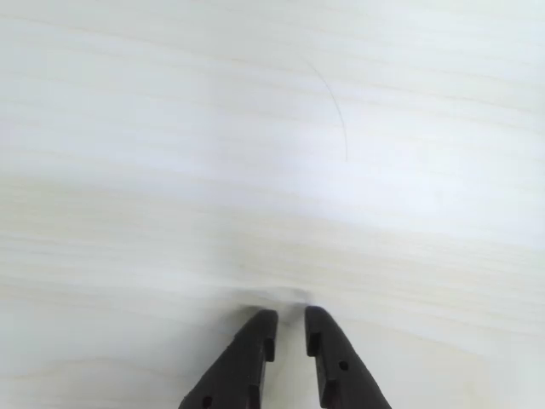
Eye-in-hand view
Query: For this image, determine the depth of pixel x=490, y=197.
Result: 125 millimeters
Query: How much distance separates the camera from pixel x=379, y=204?
Result: 125 millimeters
Query: Give me the range from the camera to pixel x=461, y=107.
Result: 122 millimeters
Query: what depth is pixel x=516, y=183 at
Result: 124 millimeters
